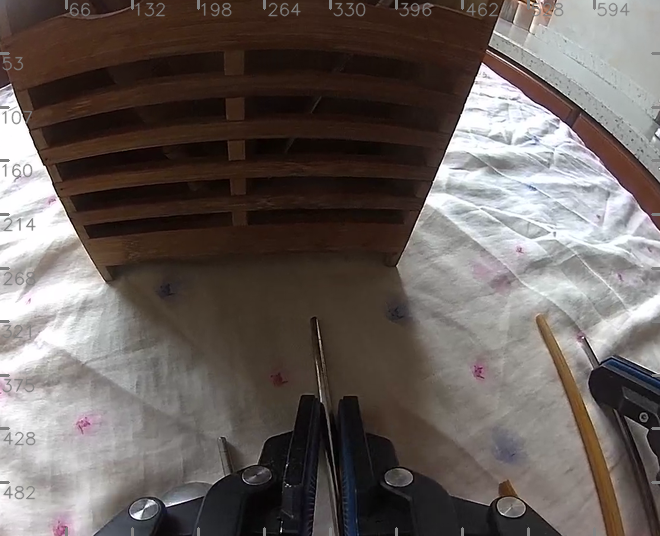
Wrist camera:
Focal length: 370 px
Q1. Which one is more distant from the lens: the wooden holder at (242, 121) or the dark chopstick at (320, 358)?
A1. the dark chopstick

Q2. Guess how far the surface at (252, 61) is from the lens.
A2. 9.0 centimeters

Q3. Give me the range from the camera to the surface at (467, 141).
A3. 26.7 centimeters

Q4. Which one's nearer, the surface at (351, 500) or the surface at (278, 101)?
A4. the surface at (351, 500)

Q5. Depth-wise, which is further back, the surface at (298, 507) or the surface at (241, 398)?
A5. the surface at (241, 398)

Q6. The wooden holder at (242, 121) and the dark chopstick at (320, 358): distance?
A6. 8.9 centimeters

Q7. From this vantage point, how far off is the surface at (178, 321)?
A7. 13.7 centimeters

